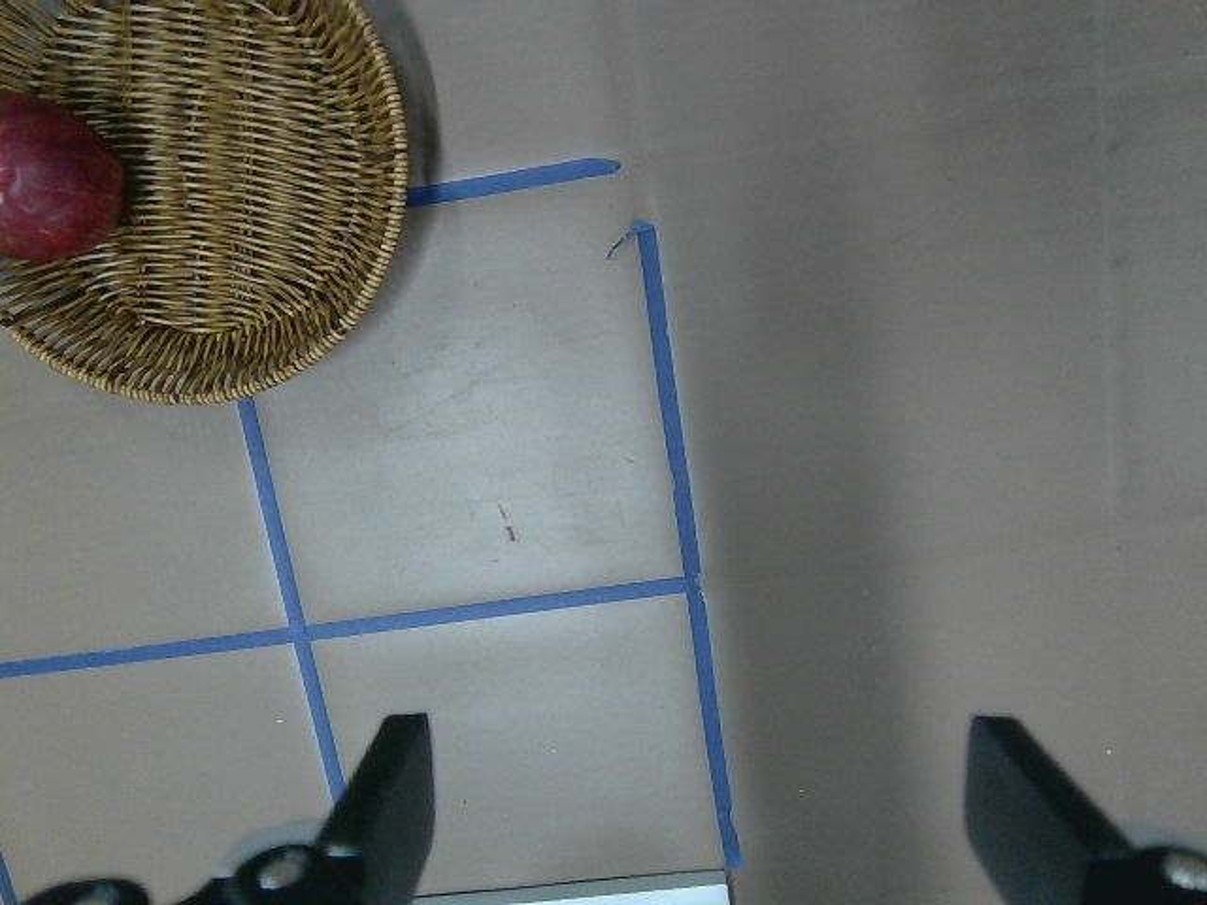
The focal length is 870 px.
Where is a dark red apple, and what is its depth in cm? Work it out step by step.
Location: (51, 180)
Edge pixels: (62, 108), (62, 257)
Size in pixels = 257 - 108 = 149 px
Real size ≈ 7.2 cm
Depth = focal length × real size / size in pixels = 870 × 7.2 / 149 = 42.0 cm
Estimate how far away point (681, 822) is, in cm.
53.7
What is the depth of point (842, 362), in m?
0.475
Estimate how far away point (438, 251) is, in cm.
47.1
